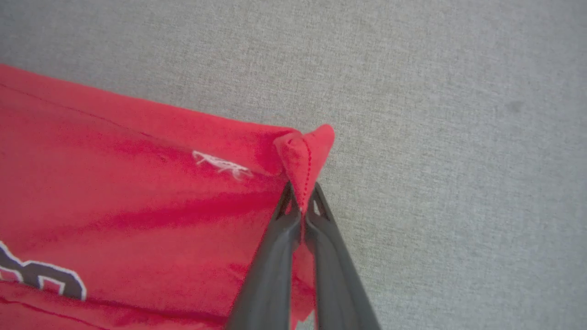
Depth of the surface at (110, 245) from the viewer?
From the viewpoint of this photo, the surface at (110, 245) is 13.7cm away.
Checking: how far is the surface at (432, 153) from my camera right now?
The photo places the surface at (432, 153) at a depth of 15.0cm.
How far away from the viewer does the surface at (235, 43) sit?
The camera sees the surface at (235, 43) at a depth of 15.7cm.
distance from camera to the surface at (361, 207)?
The surface at (361, 207) appears at a camera distance of 14.5cm.
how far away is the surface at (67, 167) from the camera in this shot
The depth of the surface at (67, 167) is 13.9cm.
